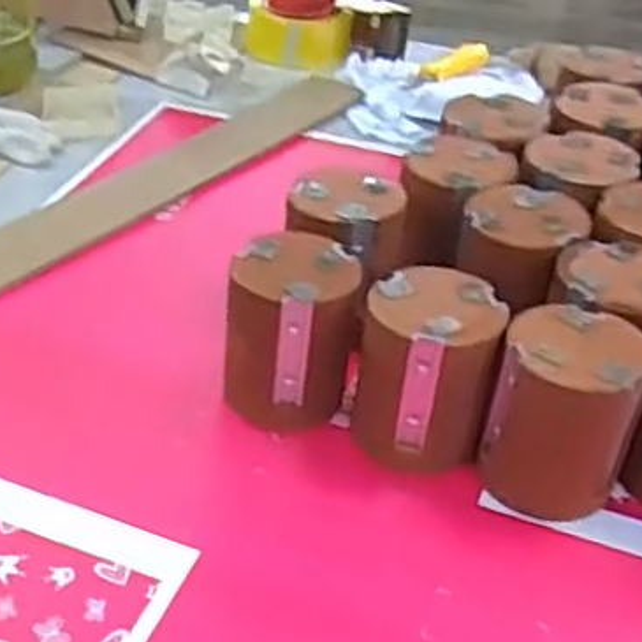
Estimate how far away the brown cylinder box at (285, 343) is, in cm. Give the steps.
Edge pixels: (293, 230), (293, 430)
Actual span ~ 12.7 cm
Span in pixels = 430 - 230 = 200 px
Focal length ~ 1040 px
Distance = focal length * actual span / span in pixels = 1040 * 12.7 / 200 = 66.0 cm
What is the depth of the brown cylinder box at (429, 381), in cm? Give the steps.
Edge pixels: (429, 266), (429, 472)
Actual span ~ 12.6 cm
Span in pixels = 472 - 266 = 206 px
Distance = focal length * actual span / span in pixels = 1040 * 12.6 / 206 = 63.6 cm
